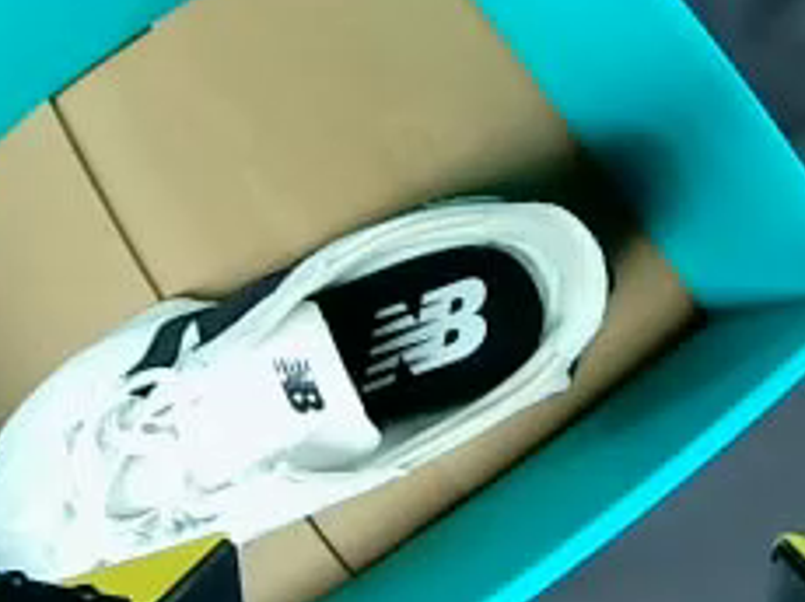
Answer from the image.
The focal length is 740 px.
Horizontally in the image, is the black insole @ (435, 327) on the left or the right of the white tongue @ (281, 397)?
right
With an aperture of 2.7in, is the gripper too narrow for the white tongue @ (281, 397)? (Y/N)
N
